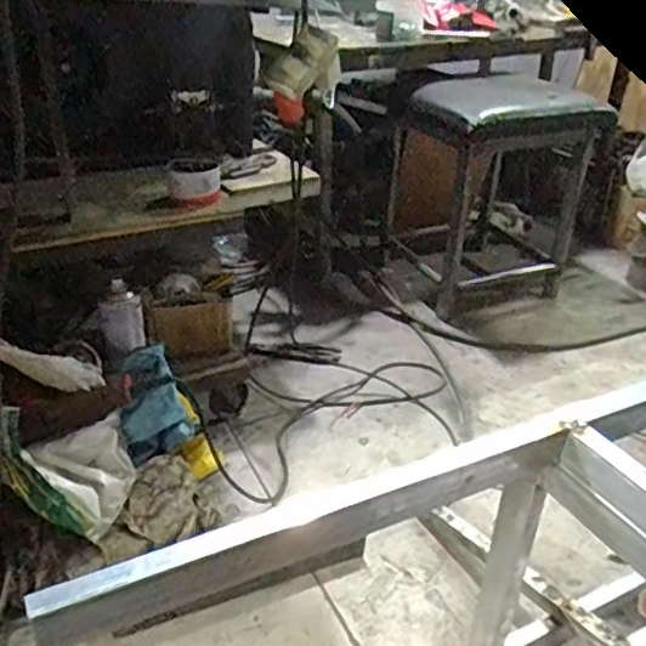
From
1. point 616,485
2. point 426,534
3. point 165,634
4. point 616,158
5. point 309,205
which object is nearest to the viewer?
point 616,485

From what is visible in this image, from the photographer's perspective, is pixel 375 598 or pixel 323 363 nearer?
pixel 375 598

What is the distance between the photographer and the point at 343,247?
5.557ft

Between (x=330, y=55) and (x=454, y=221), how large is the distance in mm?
702

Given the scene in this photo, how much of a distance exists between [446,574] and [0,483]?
2.041 feet

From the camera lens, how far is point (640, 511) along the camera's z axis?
21.61 inches

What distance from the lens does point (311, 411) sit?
128.8 cm

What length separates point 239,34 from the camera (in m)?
1.129

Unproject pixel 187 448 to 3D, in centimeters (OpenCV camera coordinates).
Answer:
(-22.1, 20.5, 112.6)

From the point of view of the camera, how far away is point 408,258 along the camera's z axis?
168.6 centimetres

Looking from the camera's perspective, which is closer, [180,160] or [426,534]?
[426,534]

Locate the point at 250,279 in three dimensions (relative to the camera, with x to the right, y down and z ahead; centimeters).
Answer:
(-16.6, -9.9, 159.0)

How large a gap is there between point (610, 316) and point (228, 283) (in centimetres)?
92.3

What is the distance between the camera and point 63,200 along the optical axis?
3.383ft

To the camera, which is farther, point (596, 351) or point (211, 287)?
point (596, 351)

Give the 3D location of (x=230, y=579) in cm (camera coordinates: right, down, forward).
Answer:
(-6.5, 17.9, 48.2)

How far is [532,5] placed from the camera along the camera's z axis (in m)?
1.804

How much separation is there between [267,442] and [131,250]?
421mm

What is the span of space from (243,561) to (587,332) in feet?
4.085

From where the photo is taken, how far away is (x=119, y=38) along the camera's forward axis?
3.139 ft

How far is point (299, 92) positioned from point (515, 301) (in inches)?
35.64

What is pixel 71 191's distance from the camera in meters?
1.031

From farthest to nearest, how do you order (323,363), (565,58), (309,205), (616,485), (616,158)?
(565,58), (616,158), (309,205), (323,363), (616,485)
